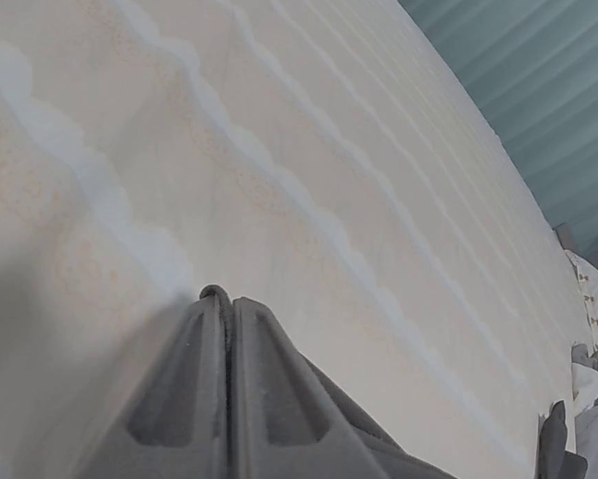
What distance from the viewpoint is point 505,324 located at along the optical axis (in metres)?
0.36

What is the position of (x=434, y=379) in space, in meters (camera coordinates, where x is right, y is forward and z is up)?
(0.081, 0.217, -0.085)

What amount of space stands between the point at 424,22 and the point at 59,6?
143.0cm

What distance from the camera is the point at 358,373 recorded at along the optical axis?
16.7cm

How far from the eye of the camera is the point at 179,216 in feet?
0.40

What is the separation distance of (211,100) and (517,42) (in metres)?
1.46

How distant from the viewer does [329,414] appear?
66mm

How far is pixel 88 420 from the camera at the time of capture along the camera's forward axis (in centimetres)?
8.2

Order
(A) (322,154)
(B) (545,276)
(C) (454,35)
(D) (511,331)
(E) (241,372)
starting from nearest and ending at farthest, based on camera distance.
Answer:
1. (E) (241,372)
2. (A) (322,154)
3. (D) (511,331)
4. (B) (545,276)
5. (C) (454,35)

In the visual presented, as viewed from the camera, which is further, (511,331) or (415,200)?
(511,331)

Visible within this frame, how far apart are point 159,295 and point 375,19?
22.09 inches

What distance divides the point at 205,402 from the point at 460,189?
412 mm

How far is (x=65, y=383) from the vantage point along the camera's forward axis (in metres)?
0.08

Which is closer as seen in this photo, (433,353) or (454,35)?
(433,353)

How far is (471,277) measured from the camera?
0.33 m

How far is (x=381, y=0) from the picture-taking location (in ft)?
2.26

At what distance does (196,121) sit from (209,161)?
0.064 ft

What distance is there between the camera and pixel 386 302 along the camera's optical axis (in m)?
0.20

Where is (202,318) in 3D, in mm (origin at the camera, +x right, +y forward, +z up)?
(-23, 88, -20)

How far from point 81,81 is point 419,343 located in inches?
8.59

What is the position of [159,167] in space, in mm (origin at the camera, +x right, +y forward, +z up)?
(-50, 120, 24)

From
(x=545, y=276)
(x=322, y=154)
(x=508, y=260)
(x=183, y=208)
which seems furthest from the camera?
(x=545, y=276)
